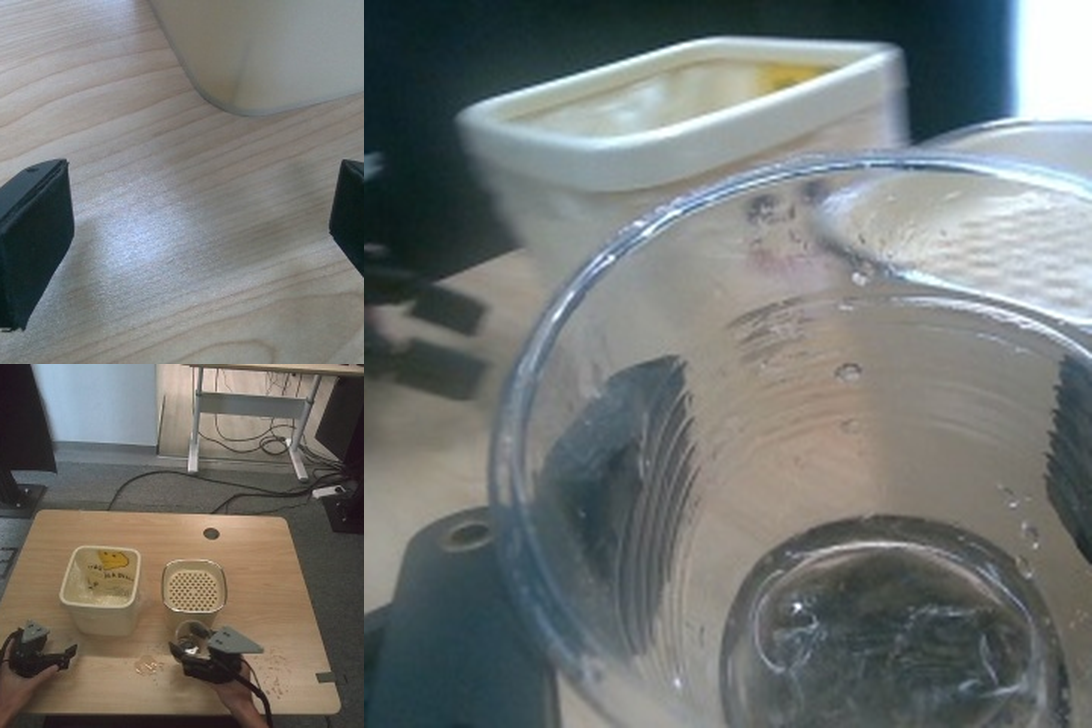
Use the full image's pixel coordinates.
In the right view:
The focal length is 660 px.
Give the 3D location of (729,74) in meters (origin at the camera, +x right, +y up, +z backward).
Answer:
(0.002, 0.167, -0.383)

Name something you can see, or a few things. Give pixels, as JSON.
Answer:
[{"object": "wet cup", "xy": [886, 623]}]

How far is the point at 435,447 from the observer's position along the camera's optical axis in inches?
14.11

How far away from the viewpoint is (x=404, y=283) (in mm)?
376

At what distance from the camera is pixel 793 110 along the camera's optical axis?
247 millimetres

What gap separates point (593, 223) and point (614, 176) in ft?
0.096

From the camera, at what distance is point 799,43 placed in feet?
1.107

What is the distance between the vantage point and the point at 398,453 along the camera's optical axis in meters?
0.360

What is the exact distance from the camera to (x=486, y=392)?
392 millimetres

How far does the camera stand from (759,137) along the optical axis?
0.245 metres

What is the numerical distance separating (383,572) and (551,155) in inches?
7.12

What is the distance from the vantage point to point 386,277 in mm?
363

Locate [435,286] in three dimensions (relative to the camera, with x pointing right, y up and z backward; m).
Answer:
(-0.165, 0.044, -0.402)
